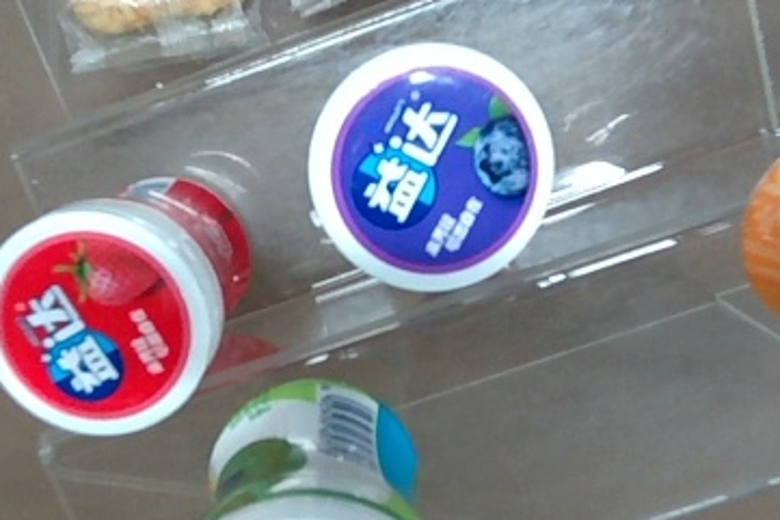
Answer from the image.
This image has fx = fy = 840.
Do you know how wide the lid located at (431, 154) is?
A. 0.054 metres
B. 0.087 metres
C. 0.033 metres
A.
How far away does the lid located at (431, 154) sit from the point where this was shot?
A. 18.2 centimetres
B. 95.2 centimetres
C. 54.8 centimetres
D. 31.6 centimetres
A.
